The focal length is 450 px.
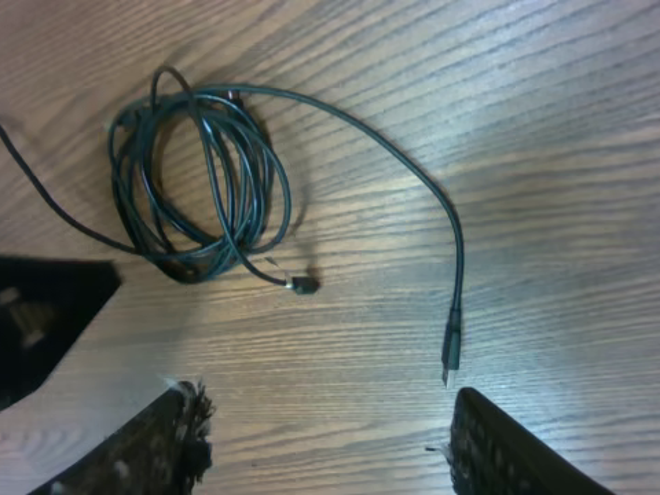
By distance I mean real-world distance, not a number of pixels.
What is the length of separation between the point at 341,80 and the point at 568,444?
0.263m

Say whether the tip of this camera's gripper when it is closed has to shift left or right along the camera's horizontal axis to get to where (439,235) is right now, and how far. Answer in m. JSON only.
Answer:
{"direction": "right", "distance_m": 0.065}

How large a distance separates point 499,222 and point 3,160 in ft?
1.311

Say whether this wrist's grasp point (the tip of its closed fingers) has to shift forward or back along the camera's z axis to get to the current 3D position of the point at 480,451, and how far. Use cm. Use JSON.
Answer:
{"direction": "back", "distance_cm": 1.7}

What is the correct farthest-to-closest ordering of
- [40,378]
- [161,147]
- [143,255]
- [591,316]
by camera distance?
[143,255], [161,147], [591,316], [40,378]

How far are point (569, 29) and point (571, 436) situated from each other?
9.20 inches

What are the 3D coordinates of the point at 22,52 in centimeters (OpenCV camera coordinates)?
(-23.6, -14.9, 34.1)

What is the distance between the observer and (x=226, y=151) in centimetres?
30.2

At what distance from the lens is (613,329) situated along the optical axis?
9.74 inches

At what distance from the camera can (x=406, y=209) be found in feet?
0.886

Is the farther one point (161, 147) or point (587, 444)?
point (161, 147)

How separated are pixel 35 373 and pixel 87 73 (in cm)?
23.4

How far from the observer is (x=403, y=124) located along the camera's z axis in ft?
0.846

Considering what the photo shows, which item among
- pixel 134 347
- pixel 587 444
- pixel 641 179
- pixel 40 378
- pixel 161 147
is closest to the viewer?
pixel 40 378

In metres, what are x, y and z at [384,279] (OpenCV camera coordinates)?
(0.035, 0.021, 0.287)

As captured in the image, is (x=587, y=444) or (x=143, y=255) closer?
(x=587, y=444)

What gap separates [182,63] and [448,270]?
220 millimetres

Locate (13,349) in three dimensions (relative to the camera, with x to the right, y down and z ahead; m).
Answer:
(-0.129, 0.042, 0.181)

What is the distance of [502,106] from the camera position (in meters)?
0.237

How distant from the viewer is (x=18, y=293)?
19.4cm

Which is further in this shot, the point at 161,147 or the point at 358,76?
the point at 161,147

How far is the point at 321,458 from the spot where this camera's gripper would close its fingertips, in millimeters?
281

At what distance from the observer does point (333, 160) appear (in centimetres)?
27.8

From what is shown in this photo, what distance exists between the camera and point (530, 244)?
25.1cm

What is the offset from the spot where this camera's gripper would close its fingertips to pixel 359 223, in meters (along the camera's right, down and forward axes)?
(0.018, -0.050, 0.188)

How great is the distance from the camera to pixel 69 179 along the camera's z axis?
1.176ft
